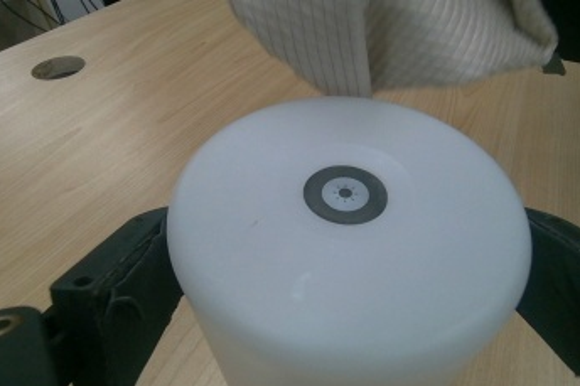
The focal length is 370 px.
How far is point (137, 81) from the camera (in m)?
0.342
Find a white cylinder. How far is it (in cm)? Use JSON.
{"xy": [351, 238], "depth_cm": 6.2}
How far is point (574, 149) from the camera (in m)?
0.286
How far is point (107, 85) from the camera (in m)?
0.338
